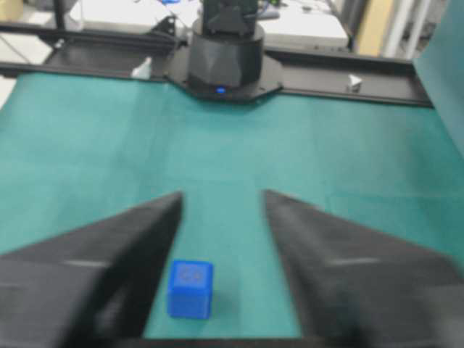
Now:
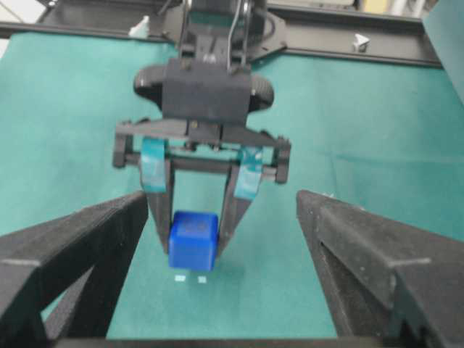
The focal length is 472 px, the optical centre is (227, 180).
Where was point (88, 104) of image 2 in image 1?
[92, 142]
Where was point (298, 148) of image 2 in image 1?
[293, 185]
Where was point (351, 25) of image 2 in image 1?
[345, 66]
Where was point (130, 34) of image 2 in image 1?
[133, 75]
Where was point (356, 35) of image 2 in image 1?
[350, 76]
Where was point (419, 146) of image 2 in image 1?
[411, 183]
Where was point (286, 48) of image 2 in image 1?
[282, 88]
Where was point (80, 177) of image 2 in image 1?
[82, 212]
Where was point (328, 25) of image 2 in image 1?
[323, 66]
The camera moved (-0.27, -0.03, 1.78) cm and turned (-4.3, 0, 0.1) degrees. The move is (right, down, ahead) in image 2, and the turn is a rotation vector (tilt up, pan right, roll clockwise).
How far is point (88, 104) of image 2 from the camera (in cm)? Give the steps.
Match in image 1: (92, 142)
Lens distortion: small
Corrected for the turn = (92, 142) rotated by (4.3, 0, -0.1) degrees = (91, 106)
Disparity in x = 91 - 88 = 3 px, too small to triangulate
Depth by eye ≈ 59.1 cm
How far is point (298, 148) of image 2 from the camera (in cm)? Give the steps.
Match in image 1: (293, 185)
Lens distortion: small
Corrected for the turn = (293, 185) rotated by (4.3, 0, -0.1) degrees = (293, 149)
Disparity in x = 293 - 298 = -5 px, too small to triangulate
Depth by eye ≈ 56.9 cm
